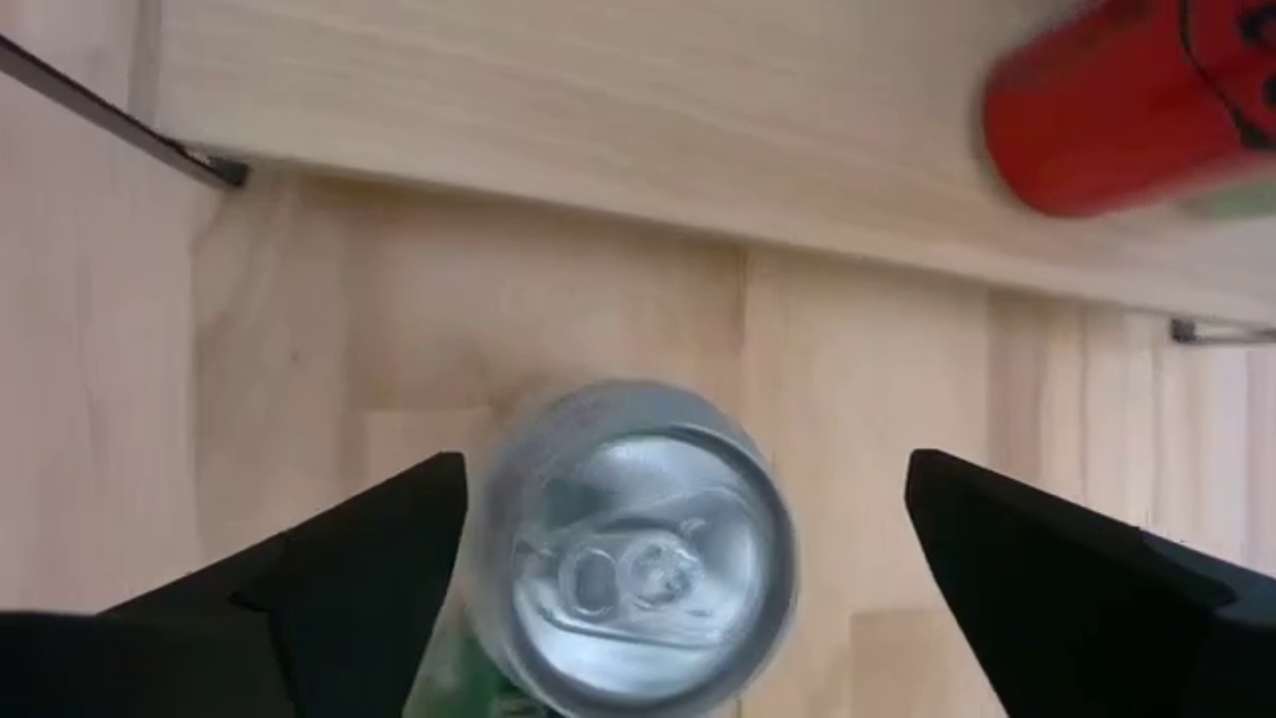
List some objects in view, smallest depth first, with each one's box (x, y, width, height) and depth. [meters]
silver soda can: [463, 381, 335, 337], 0.103 m
red can: [983, 0, 293, 215], 0.167 m
wooden shelf: [146, 0, 1130, 323], 0.206 m

